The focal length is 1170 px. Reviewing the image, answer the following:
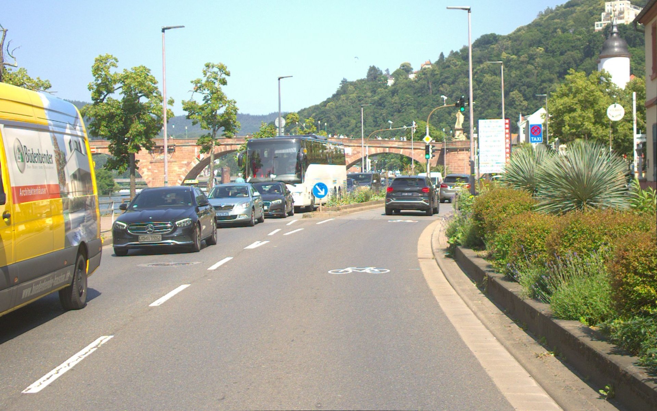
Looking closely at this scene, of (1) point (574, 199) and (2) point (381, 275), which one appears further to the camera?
(2) point (381, 275)

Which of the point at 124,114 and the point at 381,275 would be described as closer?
the point at 381,275

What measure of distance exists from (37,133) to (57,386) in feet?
14.3

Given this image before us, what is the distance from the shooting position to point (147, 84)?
45.6 m

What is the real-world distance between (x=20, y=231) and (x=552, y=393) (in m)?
5.63

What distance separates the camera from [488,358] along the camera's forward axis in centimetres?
982

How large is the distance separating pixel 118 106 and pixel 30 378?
37829 millimetres

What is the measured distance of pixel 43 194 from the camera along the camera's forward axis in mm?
12330

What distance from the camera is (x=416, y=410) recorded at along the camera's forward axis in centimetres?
770

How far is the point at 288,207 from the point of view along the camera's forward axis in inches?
1770

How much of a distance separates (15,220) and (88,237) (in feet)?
9.89

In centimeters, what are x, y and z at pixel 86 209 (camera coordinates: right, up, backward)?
(-291, -10, -1420)

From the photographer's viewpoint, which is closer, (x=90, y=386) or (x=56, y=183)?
(x=90, y=386)

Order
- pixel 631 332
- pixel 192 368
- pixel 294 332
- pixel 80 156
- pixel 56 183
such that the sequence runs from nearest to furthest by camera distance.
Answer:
pixel 631 332 < pixel 192 368 < pixel 294 332 < pixel 56 183 < pixel 80 156

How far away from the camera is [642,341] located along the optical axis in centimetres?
761

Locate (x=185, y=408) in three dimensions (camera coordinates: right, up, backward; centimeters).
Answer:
(-95, -139, -794)

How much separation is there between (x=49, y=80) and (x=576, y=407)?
30.6 meters

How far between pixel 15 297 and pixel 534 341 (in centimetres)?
487

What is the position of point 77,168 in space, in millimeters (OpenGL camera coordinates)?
(-2972, 392, -14020)

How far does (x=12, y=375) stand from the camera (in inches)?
373

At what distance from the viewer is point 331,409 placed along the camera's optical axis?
779 cm

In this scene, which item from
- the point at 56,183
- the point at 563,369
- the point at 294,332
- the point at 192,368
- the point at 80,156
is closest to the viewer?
the point at 563,369

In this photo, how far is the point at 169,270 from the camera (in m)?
21.0
